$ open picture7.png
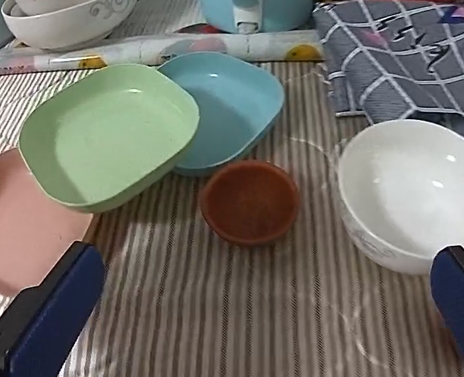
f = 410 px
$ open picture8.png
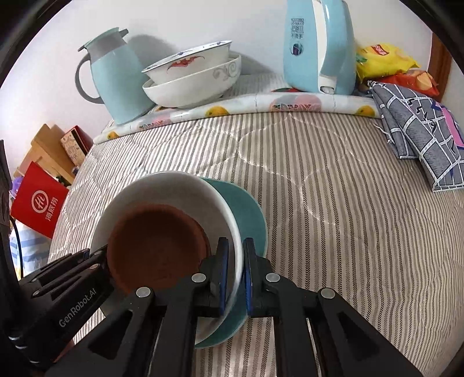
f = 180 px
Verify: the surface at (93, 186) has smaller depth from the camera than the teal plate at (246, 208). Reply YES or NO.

NO

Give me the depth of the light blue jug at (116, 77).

0.244 m

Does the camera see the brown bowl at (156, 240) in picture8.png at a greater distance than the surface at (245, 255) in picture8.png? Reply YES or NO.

YES

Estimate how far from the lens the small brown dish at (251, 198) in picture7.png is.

0.321 m

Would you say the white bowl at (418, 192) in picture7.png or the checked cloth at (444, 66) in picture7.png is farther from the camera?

The checked cloth

